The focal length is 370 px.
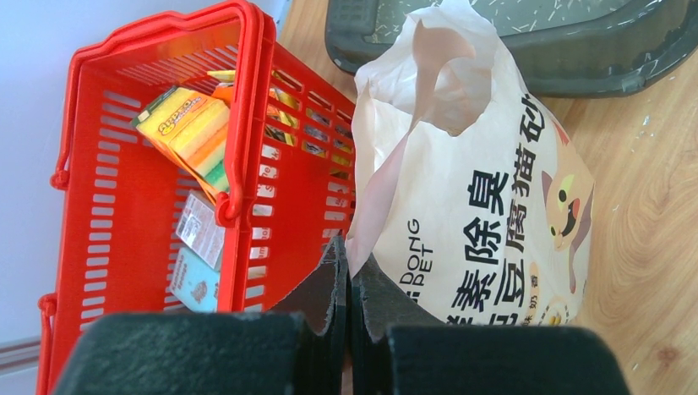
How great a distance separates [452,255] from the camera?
161mm

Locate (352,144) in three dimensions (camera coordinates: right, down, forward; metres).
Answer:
(0.004, -0.058, 0.400)

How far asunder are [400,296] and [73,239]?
0.477 meters

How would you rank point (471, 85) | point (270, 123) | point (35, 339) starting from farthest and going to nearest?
point (35, 339) > point (270, 123) > point (471, 85)

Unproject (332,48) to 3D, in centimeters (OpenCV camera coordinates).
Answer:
(-1.9, -17.3, 42.7)

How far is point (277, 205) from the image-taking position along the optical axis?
30.2 centimetres

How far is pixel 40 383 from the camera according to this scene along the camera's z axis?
0.416m

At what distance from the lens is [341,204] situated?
0.395 metres

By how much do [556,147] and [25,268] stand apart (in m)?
0.627

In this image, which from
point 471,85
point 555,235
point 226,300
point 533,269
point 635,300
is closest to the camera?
point 471,85

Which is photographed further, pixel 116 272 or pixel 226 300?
pixel 116 272

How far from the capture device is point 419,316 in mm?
77

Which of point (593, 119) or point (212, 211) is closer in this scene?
point (593, 119)

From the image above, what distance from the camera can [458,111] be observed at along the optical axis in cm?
16.2

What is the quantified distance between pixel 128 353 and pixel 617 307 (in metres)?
0.392

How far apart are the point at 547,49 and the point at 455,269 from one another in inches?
8.04

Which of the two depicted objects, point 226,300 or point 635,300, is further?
point 635,300

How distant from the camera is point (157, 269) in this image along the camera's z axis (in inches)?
19.89

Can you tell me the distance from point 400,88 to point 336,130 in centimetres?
23.5

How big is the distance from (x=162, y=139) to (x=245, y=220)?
181mm

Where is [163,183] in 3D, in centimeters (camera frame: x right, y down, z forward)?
(-25.5, -1.9, 50.4)

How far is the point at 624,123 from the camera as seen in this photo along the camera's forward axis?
1.055ft

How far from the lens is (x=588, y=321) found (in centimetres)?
32.7
